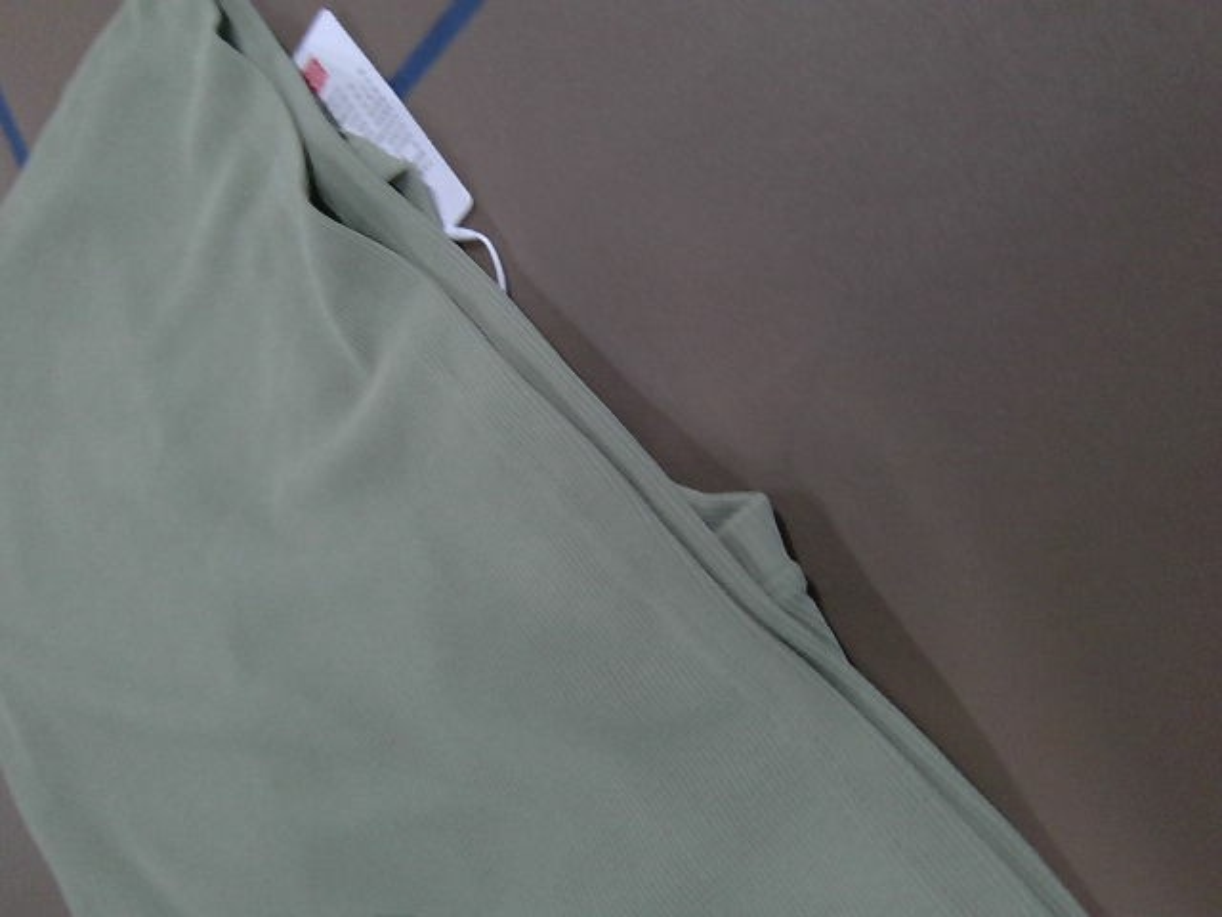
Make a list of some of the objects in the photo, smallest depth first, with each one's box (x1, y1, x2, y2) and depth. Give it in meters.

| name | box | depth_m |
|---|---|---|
| green ribbed garment | [0, 0, 1081, 917] | 0.307 |
| white price tag | [294, 10, 474, 229] | 0.308 |

